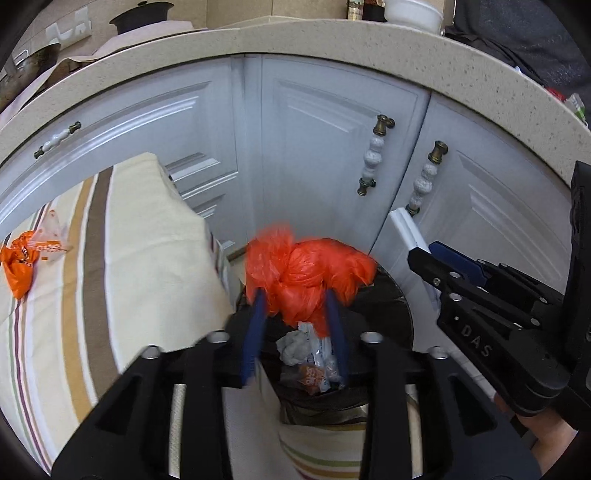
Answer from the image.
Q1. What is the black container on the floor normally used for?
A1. Holding household rubbish

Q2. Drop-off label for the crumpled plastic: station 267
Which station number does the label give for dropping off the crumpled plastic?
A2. The label gives station 267.

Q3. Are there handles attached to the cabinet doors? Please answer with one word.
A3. Yes

Q4. Is the crumpled red plastic bag at pixel (306, 277) more than 5 cm from where the picture was taken? Answer yes or no.
A4. Yes.

Q5. From this vantage point, how far off is the black trash bin at pixel (398, 332), in cm?
A5. 31.9 cm.

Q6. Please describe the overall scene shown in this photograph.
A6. The photograph shows a kitchen corner with pale cabinets beneath a curved, speckled countertop. A dark bin holding crumpled plastic stands on the floor beside an item covered in striped fabric. Black gripper parts and a portion of a person's hand are visible in the foreground.

Q7. Find the depth of the stone countertop at pixel (332, 48). Answer in cm.
A7. 20.9 cm.

